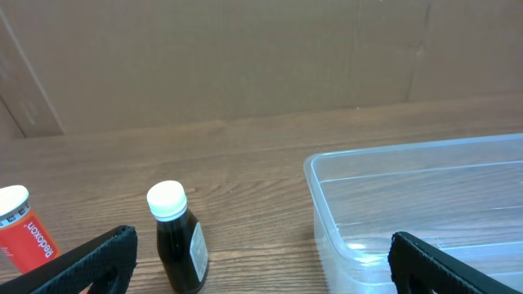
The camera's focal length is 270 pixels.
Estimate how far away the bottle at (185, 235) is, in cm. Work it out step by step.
Physical span ≈ 4.1 cm
Opposite edges: (157, 242), (202, 232)
Span in pixels = √((202 − 157)² + (242 − 232)²) = 46 px
Distance = focal length × physical span / span in pixels = 270 × 4.1 / 46 = 24.1 cm
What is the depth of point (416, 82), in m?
0.595
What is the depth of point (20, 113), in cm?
57.5
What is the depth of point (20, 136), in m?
0.606
